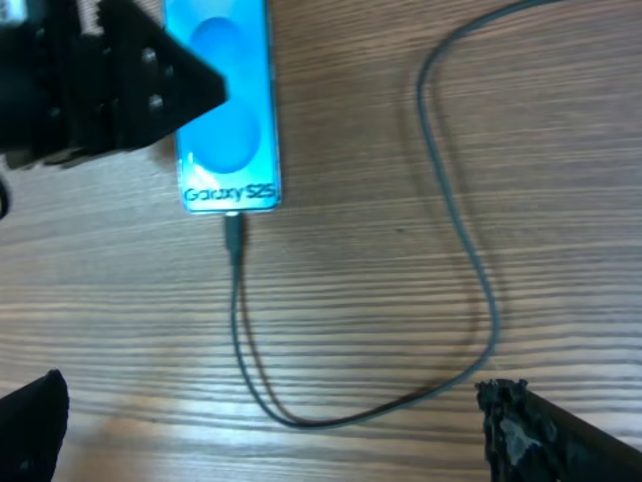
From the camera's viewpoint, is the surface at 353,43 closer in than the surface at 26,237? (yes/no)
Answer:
Yes
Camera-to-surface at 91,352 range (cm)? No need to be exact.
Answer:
34
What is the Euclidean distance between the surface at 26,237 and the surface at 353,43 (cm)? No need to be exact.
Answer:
29
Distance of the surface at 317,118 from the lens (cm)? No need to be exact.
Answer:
27
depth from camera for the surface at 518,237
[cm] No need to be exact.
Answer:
26
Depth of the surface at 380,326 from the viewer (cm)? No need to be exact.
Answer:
29
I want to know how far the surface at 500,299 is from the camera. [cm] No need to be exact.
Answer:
27
